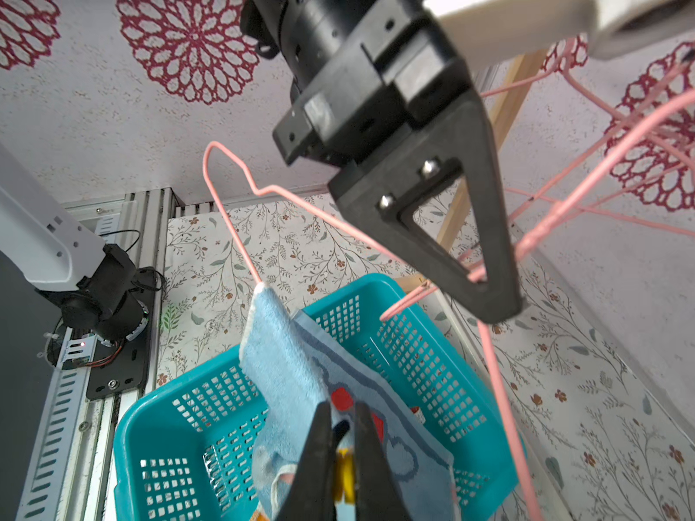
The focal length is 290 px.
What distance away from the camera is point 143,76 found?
49.1 centimetres

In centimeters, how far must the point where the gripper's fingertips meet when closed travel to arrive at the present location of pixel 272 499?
28.0

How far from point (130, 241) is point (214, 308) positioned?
0.234 m

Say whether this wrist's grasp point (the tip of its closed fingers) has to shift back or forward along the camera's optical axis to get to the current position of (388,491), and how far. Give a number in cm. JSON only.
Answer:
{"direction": "back", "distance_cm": 3.4}

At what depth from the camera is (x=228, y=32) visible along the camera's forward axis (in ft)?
1.593

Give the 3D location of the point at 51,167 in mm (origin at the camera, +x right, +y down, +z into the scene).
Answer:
(-571, -167, 547)

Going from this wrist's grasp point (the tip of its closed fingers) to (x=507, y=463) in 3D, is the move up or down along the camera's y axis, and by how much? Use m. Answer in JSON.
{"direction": "down", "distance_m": 0.144}

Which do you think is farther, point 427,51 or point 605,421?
point 605,421

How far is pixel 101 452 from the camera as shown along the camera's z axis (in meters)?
0.362

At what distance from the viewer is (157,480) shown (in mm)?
292

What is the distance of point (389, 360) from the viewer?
1.469ft

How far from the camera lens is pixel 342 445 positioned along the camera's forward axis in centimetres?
9.2

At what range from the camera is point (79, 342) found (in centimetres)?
43.6

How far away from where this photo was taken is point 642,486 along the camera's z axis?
38.6 cm

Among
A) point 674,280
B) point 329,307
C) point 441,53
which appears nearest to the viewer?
point 441,53

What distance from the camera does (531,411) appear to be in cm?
43.0

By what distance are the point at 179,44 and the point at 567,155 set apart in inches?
28.27

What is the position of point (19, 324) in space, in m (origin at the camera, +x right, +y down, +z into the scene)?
(-0.508, 0.093, 0.443)

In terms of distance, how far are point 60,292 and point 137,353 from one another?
13.6 centimetres

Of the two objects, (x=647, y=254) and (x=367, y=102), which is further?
(x=647, y=254)

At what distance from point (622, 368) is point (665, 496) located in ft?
0.521

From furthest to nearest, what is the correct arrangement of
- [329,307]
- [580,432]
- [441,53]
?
1. [580,432]
2. [329,307]
3. [441,53]

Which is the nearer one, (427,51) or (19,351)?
(427,51)

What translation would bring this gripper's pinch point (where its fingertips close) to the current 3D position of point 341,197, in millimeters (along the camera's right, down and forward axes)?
(-2, -75, 30)

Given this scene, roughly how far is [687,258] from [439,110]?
571 millimetres

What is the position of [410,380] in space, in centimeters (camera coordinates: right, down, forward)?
(9.0, 15.9, 42.0)

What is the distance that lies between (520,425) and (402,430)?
0.196 metres
